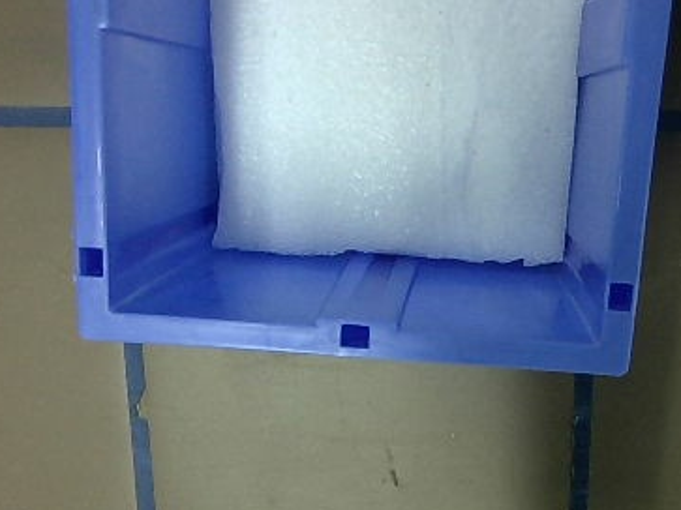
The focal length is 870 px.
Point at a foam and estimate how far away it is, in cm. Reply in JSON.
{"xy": [398, 0], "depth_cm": 37.9}
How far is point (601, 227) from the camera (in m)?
0.331
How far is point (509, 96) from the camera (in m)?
0.390
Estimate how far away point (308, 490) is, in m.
0.478
